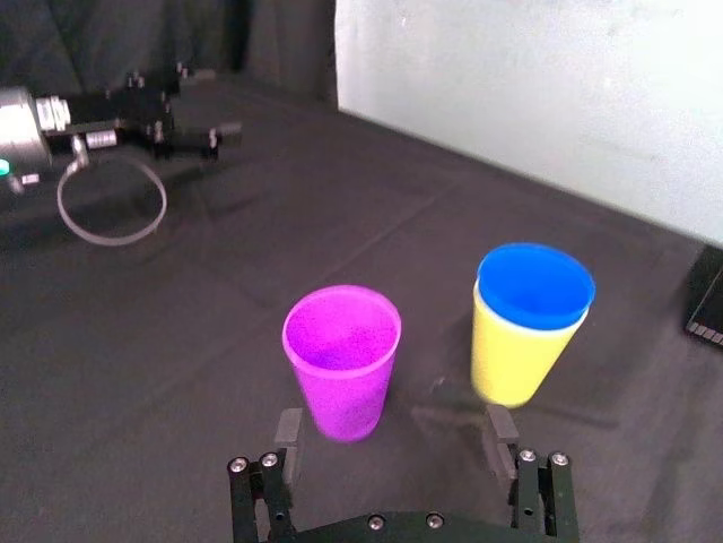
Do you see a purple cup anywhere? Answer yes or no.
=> Yes
